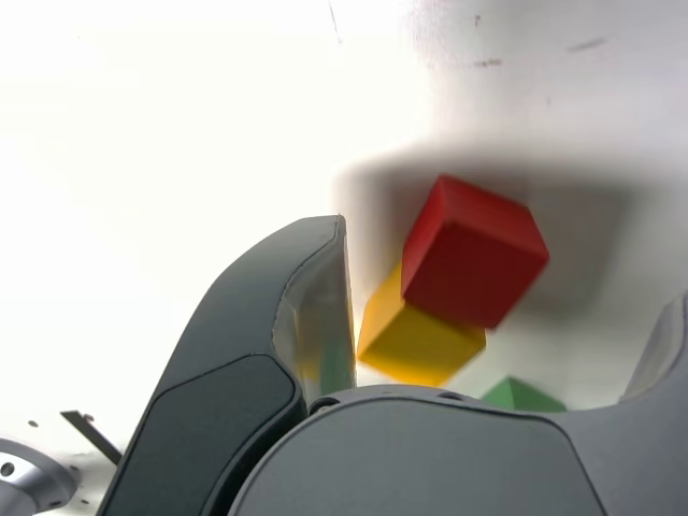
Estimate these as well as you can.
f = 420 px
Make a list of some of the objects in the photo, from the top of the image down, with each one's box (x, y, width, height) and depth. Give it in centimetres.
1. red cube: [402, 176, 147, 152], 14.8 cm
2. yellow cube: [357, 263, 129, 124], 17.7 cm

